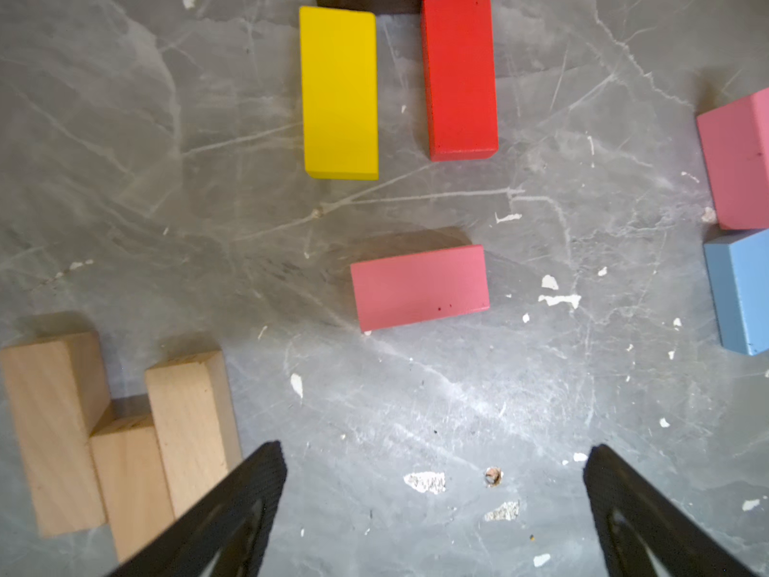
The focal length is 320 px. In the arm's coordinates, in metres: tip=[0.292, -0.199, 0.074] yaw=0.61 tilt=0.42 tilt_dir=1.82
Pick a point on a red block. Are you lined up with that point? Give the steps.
Red block: pixel (460, 79)
Going straight down, the gripper lands at: (408, 375)
Error right in the image ~ 0.022 m
Error up in the image ~ 0.127 m
Image right, in the arm's axes = (cos(yaw), sin(yaw)) = (cos(0.61), sin(0.61)) = (0.820, 0.573)
Image up, in the arm's axes = (-sin(yaw), cos(yaw)) = (-0.573, 0.820)
Move = error right * image right + error up * image up = 0.022 * (0.820, 0.573) + 0.127 * (-0.573, 0.820) = (-0.055, 0.117) m
Goal = tip + move = (0.292, -0.199) + (-0.055, 0.117) = (0.237, -0.082) m
Distance to move = sqrt((-0.055)**2 + 0.117**2) = 0.129 m
Lined up (within 0.02 m)? 0.129 >= 0.02, so no
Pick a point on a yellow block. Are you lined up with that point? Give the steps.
Yellow block: pixel (339, 92)
Going straight down, the gripper lands at: (408, 375)
Error right in the image ~ -0.029 m
Error up in the image ~ 0.119 m
Image right, in the arm's axes = (cos(yaw), sin(yaw)) = (cos(0.61), sin(0.61)) = (0.820, 0.573)
Image up, in the arm's axes = (-sin(yaw), cos(yaw)) = (-0.573, 0.820)
Move = error right * image right + error up * image up = -0.029 * (0.820, 0.573) + 0.119 * (-0.573, 0.820) = (-0.092, 0.081) m
Goal = tip + move = (0.292, -0.199) + (-0.092, 0.081) = (0.200, -0.118) m
Distance to move = sqrt((-0.092)**2 + 0.081**2) = 0.123 m
Lined up (within 0.02 m)? 0.123 >= 0.02, so no
